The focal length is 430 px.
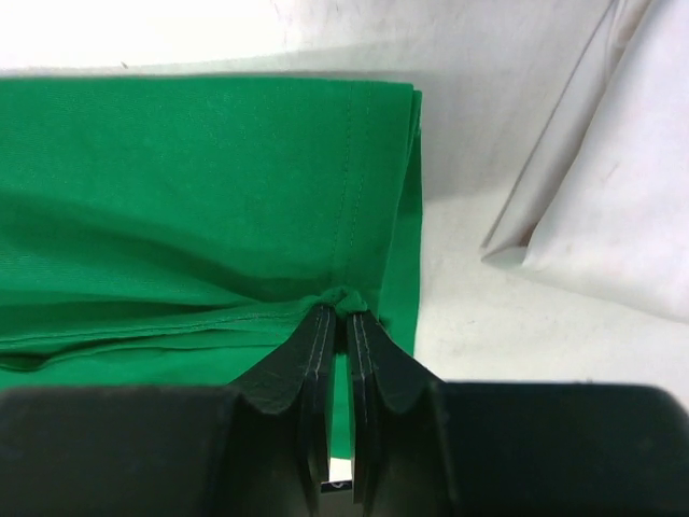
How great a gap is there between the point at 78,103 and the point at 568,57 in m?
0.179

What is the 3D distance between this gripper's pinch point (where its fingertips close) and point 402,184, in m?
0.058

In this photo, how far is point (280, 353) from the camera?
0.097 metres

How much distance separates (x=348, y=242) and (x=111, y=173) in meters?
0.098

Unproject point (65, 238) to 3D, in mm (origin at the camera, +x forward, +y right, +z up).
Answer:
(177, -117, 8)

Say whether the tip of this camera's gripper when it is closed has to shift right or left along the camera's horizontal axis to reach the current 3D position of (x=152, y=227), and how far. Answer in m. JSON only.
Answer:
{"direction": "left", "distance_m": 0.077}

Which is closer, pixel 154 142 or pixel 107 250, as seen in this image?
pixel 154 142

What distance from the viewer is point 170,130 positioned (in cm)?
15.6

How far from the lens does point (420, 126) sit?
0.165m

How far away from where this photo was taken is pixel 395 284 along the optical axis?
200mm

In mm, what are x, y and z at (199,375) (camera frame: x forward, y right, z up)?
(223, -75, -62)

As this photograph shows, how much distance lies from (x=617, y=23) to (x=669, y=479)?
16.8 centimetres

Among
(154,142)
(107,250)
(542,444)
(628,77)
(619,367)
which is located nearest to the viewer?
(542,444)

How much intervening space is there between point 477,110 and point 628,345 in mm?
180

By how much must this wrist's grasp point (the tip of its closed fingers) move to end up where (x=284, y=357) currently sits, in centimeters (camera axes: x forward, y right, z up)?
(-5.4, -1.0, -0.4)

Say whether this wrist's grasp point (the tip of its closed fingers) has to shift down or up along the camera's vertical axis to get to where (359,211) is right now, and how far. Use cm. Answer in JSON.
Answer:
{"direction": "up", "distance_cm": 3.7}

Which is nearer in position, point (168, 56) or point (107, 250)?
point (168, 56)

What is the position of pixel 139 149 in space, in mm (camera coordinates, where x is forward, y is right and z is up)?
(159, -77, 41)

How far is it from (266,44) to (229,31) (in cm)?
1.3

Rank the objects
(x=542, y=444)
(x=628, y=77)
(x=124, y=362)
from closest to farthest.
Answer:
(x=542, y=444) < (x=628, y=77) < (x=124, y=362)

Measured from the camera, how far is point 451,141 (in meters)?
0.171

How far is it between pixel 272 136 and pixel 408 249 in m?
0.076

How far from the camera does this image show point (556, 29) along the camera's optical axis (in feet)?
0.493

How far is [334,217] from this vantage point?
0.580 feet

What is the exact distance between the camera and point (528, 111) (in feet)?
0.545

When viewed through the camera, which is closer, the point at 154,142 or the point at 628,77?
the point at 628,77

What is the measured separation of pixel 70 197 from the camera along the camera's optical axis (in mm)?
168
